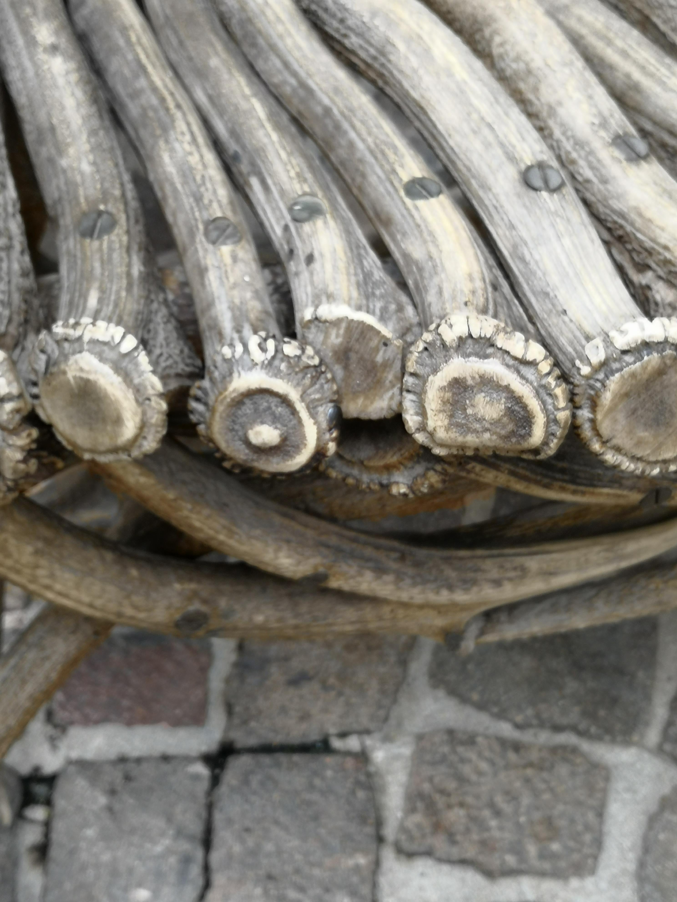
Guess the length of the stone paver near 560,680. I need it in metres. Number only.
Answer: 0.120
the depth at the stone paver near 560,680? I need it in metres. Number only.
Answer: 0.755
